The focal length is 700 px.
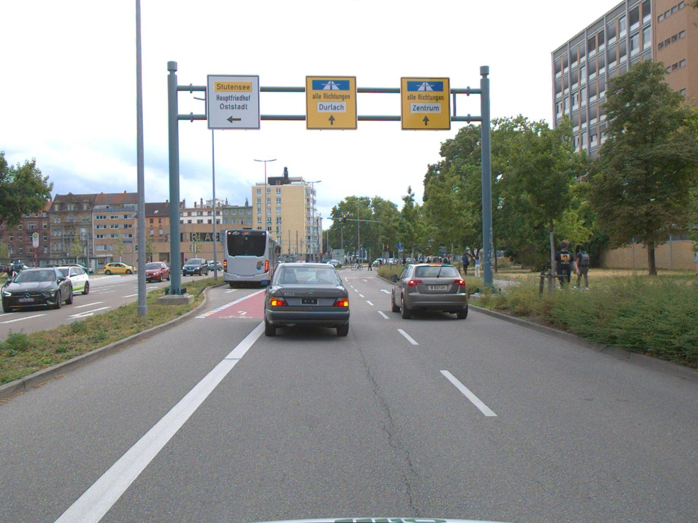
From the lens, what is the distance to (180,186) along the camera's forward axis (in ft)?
76.5

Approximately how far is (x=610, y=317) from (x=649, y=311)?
1.31 m

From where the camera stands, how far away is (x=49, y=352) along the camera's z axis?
34.8 ft

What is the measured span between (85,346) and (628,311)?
879cm

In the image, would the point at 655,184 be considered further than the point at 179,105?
Yes

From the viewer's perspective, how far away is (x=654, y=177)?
37392 millimetres

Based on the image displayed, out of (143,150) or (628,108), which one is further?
(628,108)

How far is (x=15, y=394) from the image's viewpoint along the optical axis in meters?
7.72

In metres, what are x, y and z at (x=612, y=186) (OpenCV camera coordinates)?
(15.20, -4.12, 40.44)

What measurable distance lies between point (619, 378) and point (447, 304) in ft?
29.6

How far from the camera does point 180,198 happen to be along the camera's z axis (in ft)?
76.9

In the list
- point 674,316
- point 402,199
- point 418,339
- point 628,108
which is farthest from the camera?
point 402,199

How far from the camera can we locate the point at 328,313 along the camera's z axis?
13.1m

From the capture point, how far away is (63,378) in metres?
8.85

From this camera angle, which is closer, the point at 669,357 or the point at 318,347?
the point at 669,357

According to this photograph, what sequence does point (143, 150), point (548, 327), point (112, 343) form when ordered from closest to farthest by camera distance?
point (112, 343) → point (548, 327) → point (143, 150)

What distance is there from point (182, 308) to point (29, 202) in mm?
44743

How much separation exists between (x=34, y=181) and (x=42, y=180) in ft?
3.65

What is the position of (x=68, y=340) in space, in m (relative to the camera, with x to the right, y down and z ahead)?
(-5.07, 1.35, 12.77)

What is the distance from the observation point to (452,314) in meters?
19.7

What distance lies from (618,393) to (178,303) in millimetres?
17159

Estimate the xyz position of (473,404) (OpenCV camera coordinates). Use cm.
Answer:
(132, 144, 745)

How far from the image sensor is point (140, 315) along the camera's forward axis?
18104mm
